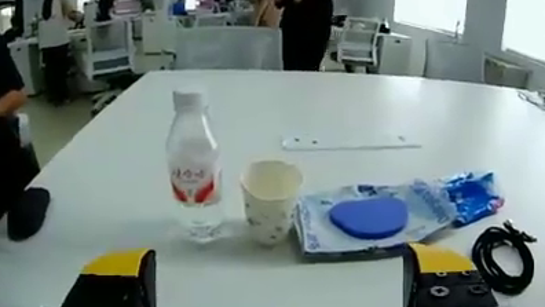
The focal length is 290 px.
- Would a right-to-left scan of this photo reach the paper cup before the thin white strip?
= no
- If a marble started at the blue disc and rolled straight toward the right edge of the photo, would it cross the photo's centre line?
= no
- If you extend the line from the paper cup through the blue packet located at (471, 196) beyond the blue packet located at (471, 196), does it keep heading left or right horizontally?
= right
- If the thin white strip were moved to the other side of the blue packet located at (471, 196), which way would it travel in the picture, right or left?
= right
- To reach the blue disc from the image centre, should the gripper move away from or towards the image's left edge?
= away from
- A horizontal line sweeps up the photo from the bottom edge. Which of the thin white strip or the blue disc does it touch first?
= the blue disc
